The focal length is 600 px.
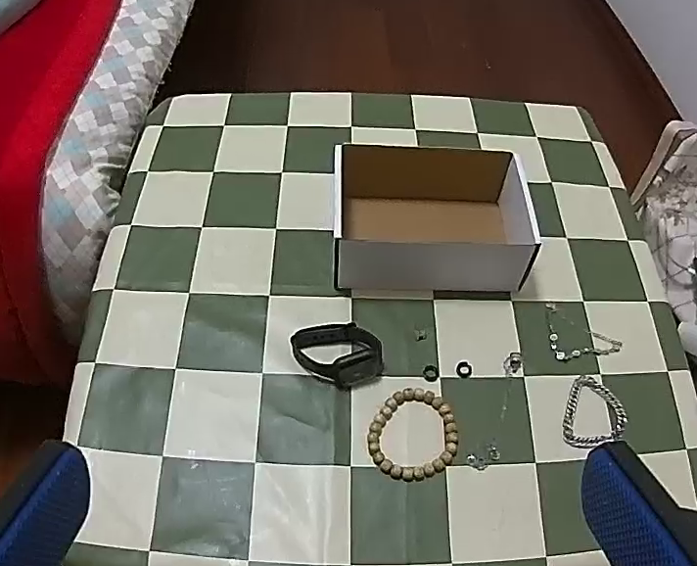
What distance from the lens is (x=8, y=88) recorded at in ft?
2.093

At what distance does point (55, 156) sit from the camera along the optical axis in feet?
1.977

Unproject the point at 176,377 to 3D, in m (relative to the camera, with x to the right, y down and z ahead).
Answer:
(-0.145, 0.080, 0.490)

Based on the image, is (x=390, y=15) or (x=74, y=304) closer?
(x=74, y=304)

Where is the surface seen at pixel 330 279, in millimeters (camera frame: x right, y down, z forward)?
(-17, -3, 555)

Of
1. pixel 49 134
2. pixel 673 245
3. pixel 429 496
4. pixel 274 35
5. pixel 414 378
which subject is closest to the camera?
pixel 429 496

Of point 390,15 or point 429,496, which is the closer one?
point 429,496

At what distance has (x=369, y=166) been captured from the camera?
1.925 ft

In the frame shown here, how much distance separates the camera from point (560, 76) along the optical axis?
1520 millimetres

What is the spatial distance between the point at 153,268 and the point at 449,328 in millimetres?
282

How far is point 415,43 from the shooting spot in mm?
1566

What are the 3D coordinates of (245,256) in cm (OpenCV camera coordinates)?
(-9.8, -2.5, 56.6)

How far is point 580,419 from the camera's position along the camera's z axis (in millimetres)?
479

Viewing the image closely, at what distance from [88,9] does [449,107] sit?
0.548m

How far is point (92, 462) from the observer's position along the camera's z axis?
1.437 ft

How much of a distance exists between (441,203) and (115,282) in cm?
33.7

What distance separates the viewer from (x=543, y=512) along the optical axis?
43.3 centimetres

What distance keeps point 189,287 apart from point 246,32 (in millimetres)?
1253

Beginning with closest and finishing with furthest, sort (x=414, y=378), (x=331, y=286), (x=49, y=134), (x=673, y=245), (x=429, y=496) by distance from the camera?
(x=429, y=496) → (x=414, y=378) → (x=331, y=286) → (x=49, y=134) → (x=673, y=245)

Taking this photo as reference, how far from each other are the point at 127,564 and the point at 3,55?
2.198ft

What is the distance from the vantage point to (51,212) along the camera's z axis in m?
0.585

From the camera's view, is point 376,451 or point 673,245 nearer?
point 376,451

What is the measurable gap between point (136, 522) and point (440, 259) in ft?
1.089
